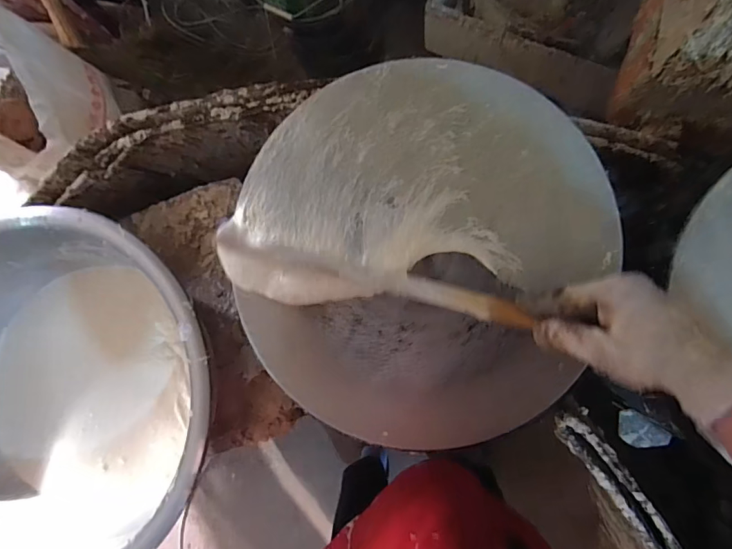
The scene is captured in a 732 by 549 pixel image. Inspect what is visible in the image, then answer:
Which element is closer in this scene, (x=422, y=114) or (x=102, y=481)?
(x=422, y=114)

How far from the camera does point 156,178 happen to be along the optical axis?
0.894m

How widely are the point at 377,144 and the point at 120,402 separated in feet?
2.022

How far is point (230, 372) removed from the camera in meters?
0.718

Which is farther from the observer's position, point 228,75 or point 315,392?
point 228,75

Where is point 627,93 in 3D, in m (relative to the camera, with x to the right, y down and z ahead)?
(0.430, -0.296, 0.703)

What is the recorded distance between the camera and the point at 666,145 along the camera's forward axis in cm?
56.3

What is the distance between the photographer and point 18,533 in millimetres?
682

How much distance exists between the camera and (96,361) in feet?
2.547

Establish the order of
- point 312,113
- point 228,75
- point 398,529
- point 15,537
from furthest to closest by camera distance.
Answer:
point 228,75 > point 15,537 > point 398,529 > point 312,113

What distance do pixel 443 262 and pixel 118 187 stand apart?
2.060 feet

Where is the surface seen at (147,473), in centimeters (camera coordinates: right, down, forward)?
(-34.2, 31.5, 72.0)

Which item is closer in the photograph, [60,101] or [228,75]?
[60,101]

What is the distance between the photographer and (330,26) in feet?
3.733

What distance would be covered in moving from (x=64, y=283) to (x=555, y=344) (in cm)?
78.4

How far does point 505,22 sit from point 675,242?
2.789ft

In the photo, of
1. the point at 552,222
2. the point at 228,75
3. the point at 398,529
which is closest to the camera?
the point at 552,222

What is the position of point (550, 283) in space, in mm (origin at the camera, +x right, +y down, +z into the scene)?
(179, 8, 413)

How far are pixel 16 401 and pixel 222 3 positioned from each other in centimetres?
124.9

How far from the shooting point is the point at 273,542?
1326 millimetres

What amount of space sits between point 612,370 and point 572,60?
0.971 m

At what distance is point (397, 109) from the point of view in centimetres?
45.1

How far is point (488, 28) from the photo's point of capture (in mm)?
1072
